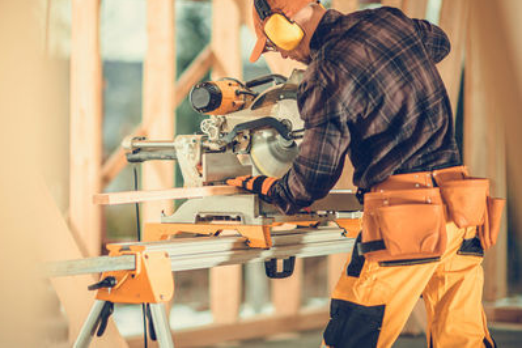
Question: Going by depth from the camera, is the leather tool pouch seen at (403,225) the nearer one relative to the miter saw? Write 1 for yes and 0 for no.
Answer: 1

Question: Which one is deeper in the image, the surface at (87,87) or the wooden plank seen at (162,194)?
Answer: surface at (87,87)

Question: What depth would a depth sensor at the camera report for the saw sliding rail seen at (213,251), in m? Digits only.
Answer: 2.85

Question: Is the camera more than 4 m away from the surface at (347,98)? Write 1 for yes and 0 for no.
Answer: 0

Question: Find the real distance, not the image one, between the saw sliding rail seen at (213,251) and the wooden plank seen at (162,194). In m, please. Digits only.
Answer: 0.33

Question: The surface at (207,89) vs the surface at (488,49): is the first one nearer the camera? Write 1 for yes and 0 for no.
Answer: 0

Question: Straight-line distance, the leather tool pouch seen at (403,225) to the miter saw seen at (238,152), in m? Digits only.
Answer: 0.68

